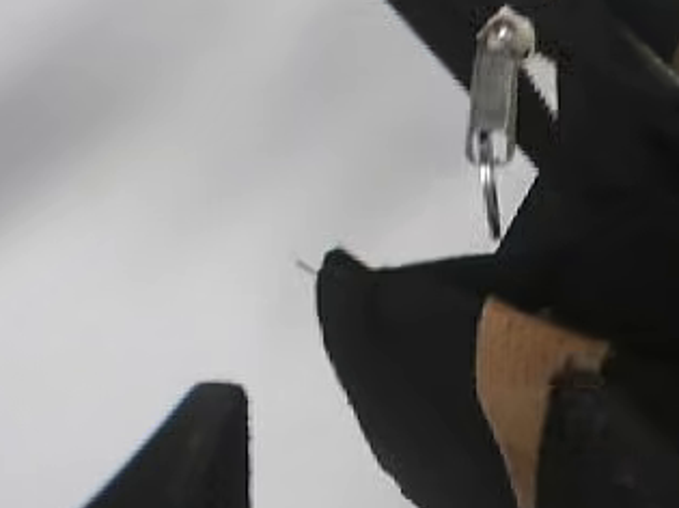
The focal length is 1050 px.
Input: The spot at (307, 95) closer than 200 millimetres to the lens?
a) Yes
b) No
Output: b
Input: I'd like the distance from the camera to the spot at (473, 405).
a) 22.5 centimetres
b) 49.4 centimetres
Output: a
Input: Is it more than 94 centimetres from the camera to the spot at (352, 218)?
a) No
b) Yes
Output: a
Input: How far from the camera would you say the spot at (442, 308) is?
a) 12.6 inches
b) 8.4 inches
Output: b
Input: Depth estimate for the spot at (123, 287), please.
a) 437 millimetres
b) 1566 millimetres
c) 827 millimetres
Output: a
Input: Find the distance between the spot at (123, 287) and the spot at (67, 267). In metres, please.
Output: 0.028 metres
